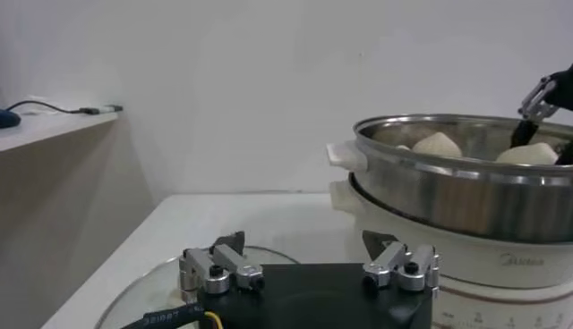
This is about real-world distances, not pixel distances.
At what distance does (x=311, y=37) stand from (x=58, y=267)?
2.934ft

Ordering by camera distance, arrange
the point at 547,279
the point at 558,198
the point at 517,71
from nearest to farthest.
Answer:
1. the point at 558,198
2. the point at 547,279
3. the point at 517,71

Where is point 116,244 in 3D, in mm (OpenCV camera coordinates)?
(-461, 206, 779)

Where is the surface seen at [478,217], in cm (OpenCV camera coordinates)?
(17.2, 4.6, 26.6)

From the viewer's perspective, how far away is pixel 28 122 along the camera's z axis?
0.524m

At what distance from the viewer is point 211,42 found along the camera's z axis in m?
0.619

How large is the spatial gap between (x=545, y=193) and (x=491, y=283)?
0.104 m

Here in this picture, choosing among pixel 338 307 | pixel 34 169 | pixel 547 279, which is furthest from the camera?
pixel 34 169

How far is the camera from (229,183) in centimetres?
72.5

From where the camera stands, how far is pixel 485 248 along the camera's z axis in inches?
10.78

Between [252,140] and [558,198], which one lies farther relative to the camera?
[252,140]

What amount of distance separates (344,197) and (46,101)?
27.87 inches

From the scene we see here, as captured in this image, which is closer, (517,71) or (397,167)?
(397,167)

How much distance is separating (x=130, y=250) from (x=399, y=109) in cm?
61.2

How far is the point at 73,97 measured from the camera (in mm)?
660

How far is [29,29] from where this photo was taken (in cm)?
61.7

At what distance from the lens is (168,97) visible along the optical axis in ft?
2.159

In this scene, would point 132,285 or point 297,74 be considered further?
point 297,74

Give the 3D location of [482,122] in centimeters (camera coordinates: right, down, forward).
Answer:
(31.0, -7.1, 46.8)

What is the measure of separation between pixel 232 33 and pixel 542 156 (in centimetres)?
56.3

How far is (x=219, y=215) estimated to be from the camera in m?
0.630

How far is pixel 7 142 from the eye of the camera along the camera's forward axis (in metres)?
0.415

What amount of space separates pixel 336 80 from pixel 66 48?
58.6 cm
